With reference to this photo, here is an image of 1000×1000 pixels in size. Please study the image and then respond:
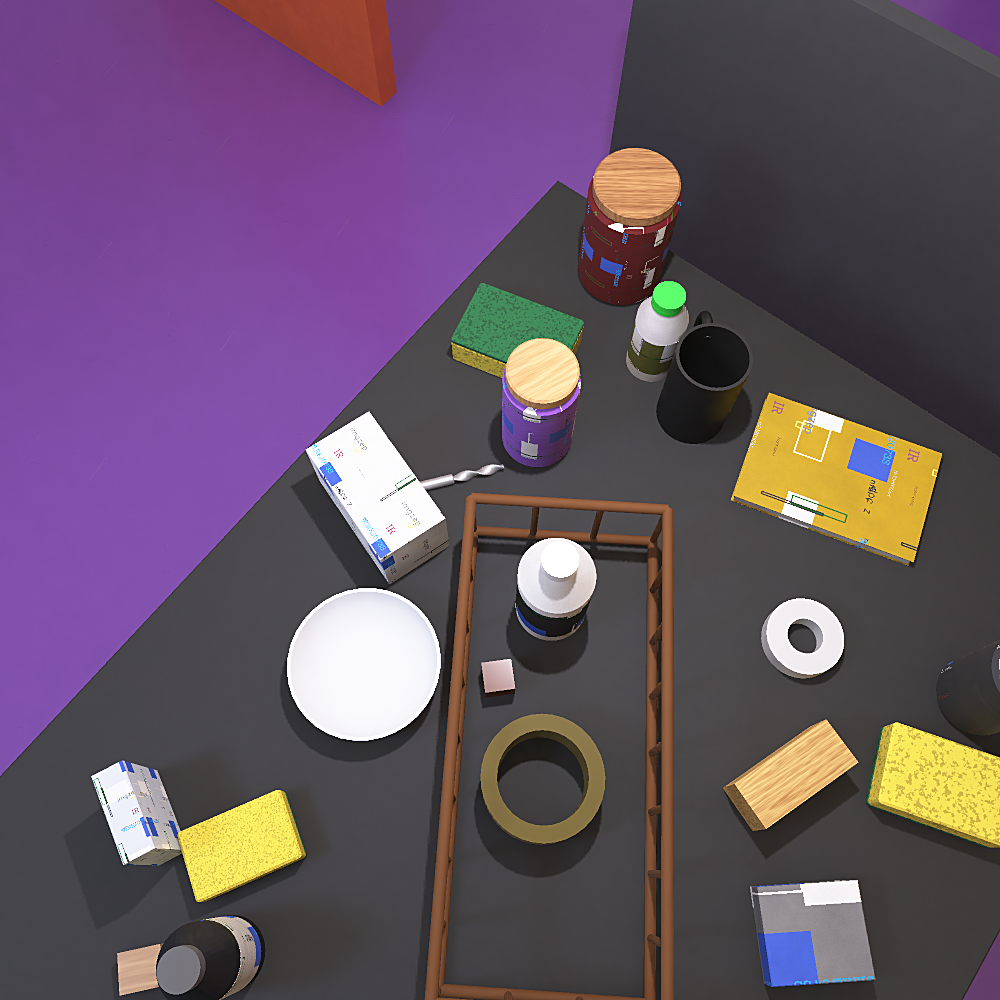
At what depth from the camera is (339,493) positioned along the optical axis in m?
0.845

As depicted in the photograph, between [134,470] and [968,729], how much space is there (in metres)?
1.298

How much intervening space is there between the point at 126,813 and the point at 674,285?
2.112ft

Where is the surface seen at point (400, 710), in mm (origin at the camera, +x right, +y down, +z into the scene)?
(-88, 186, 840)

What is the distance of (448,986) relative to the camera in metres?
0.765

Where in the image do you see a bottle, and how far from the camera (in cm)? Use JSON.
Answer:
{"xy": [554, 588], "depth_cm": 76.8}

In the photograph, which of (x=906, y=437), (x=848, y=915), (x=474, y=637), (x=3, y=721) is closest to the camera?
(x=848, y=915)

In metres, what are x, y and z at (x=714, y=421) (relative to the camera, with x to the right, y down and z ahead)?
(0.204, -0.075, 0.905)

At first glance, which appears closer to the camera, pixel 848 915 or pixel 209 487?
pixel 848 915

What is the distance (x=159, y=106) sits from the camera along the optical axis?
1.874 metres

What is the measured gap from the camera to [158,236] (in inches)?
69.41

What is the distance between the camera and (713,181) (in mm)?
1098

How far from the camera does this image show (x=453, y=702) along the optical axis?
2.494ft

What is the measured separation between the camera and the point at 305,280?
172.9 centimetres

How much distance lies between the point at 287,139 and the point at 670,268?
1110mm

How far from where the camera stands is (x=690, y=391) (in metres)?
0.859

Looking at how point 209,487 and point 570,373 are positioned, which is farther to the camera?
point 209,487

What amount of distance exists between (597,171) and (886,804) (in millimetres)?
614
